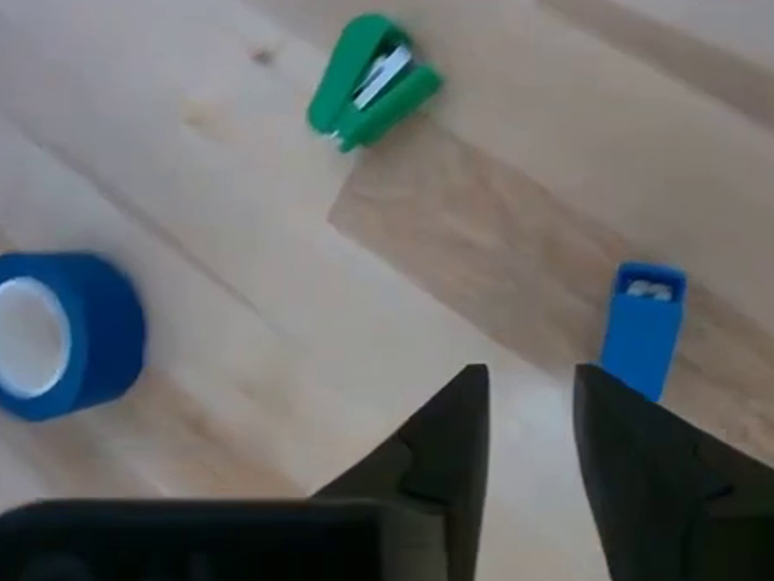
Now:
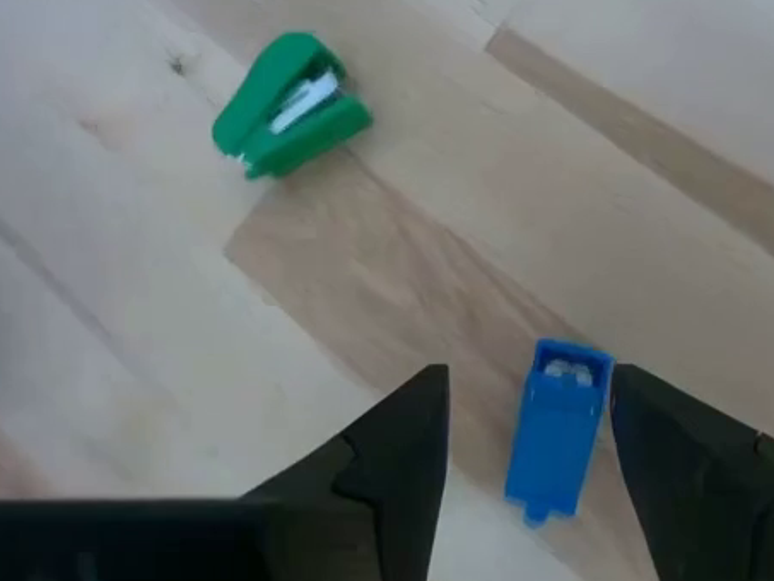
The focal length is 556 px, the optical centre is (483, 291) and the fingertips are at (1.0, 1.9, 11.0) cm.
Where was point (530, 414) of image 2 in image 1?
[614, 330]
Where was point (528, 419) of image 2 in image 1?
[613, 335]
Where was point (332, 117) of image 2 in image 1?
[407, 87]
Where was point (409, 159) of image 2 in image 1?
[478, 114]
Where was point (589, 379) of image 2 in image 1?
[667, 296]
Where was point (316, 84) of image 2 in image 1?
[390, 59]
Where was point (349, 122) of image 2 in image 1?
[422, 89]
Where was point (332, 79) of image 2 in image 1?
[403, 52]
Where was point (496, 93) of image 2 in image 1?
[551, 40]
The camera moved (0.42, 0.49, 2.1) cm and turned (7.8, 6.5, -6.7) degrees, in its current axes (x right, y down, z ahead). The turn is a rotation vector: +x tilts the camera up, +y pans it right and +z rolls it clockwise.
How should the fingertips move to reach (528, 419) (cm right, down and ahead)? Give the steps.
Same point in image 1: (613, 335)
Lens distortion: small, but the parallax is too slight for a reliable depth
Estimated depth ≈ 11.8 cm
Right of the camera = (x - centre x) * depth / focal length = (528 - 483) * 11.8 / 556 = 1.0 cm
Down from the camera = (y - centre y) * depth / focal length = (419 - 291) * 11.8 / 556 = 2.7 cm
Offset = (right, down, depth) - fingertips = (1.0, 2.7, 11.8) - (1.0, 1.9, 11.0) = (0.0, 0.8, 0.8) cm
Between the fingers? maybe
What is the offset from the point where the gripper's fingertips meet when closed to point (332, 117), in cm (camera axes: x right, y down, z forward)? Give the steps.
Same point in image 1: (407, 87)
Lens distortion: small
Without the rotation = (407, 87) rotated by (-7.8, -6.5, 6.7) degrees = (366, 155)
Parallax in y = 155 - 117 = 38 px
Pixels from centre = 155 - 291 = -136 px
Depth = (focal length * move down - pixels from centre * move ahead) / parallax = (556 * 0.49 - (-136) * 2.1) / 38 = (272.44 - (-285.6)) / 38 = 558.04 / 38 = 14.7 cm
Right of the camera = (x - centre x) * depth / focal length = (332 - 483) * 14.7 / 556 = -4.0 cm
Down from the camera = (y - centre y) * depth / focal length = (117 - 291) * 14.7 / 556 = -4.6 cm
Offset = (right, down, depth) - fingertips = (-4.0, -4.6, 14.7) - (1.0, 1.9, 11.0) = (-5.0, -6.5, 3.7) cm
Between the fingers? no
